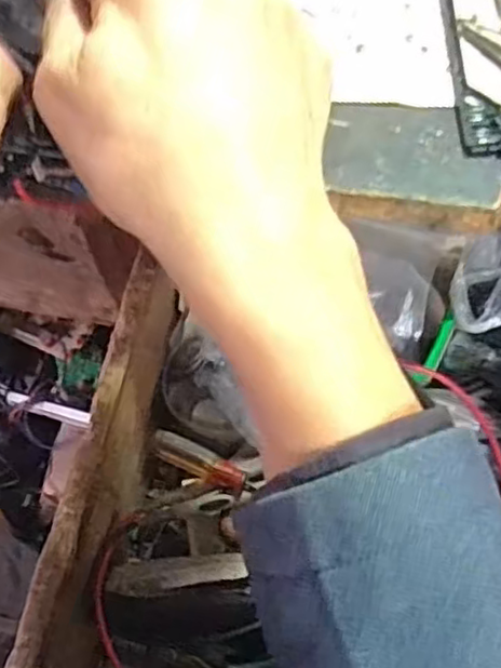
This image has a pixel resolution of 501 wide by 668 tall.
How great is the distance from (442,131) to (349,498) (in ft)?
0.656

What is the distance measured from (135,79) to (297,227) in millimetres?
62

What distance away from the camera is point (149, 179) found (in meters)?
0.204

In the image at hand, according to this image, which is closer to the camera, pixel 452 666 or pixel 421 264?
pixel 452 666

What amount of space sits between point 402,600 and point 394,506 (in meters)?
0.025

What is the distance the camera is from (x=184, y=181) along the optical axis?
0.662 feet

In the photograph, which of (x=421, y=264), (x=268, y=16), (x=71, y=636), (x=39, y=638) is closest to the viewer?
(x=268, y=16)

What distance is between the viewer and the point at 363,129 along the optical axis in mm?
332

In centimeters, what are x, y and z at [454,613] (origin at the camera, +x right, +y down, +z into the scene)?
(5.4, 7.4, 18.7)

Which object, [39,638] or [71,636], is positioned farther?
[71,636]

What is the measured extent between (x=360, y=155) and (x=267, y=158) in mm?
126

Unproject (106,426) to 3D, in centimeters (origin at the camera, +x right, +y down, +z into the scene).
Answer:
(-7.6, 4.9, 37.6)

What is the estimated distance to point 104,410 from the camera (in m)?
0.379

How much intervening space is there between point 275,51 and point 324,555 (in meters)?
0.154

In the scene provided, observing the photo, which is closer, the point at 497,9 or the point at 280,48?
the point at 280,48

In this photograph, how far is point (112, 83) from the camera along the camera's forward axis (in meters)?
0.207

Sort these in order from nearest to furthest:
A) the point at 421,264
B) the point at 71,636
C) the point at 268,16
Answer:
the point at 268,16 → the point at 71,636 → the point at 421,264

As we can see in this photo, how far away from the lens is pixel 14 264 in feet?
1.625

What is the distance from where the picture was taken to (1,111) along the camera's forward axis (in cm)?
25.4

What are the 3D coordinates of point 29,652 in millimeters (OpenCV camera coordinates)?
(-104, 150, 331)

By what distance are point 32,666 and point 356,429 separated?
0.228m

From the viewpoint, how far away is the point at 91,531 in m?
0.372

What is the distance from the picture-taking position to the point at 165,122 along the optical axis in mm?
203
